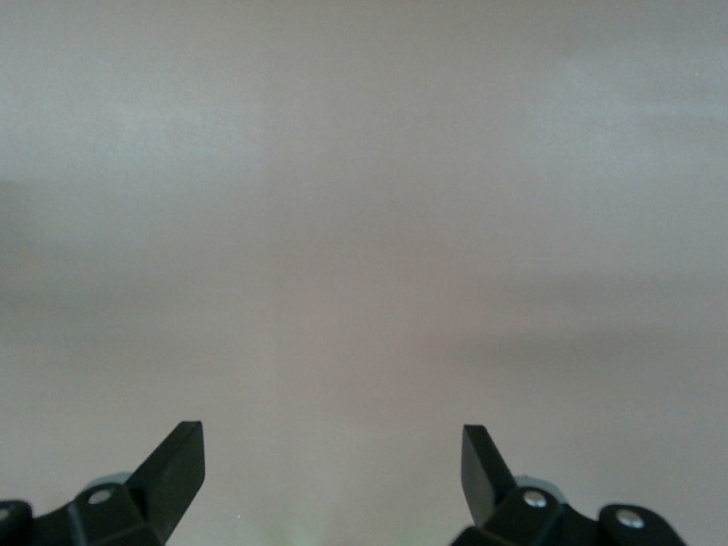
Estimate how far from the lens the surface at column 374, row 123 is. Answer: Looks like 53.0 centimeters.
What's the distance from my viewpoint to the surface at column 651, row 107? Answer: It's roughly 52.1 centimeters from the lens.
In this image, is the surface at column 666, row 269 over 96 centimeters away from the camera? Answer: No.
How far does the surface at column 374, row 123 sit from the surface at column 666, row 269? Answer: Around 41.2 centimeters, point to point.
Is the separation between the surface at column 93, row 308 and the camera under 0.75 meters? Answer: Yes.
